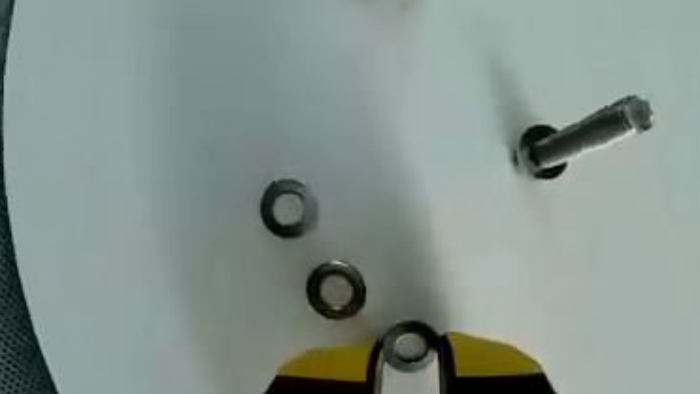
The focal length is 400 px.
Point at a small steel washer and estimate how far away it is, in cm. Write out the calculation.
Location: (334, 268)
Edge pixels: (306, 290), (365, 290)
Span in pixels = 365 - 306 = 59 px
Actual span ≈ 1.9 cm
Depth = focal length × actual span / span in pixels = 400 × 1.9 / 59 = 12.9 cm
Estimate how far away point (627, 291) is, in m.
0.131
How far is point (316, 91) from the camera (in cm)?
13.5
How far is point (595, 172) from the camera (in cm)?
13.8
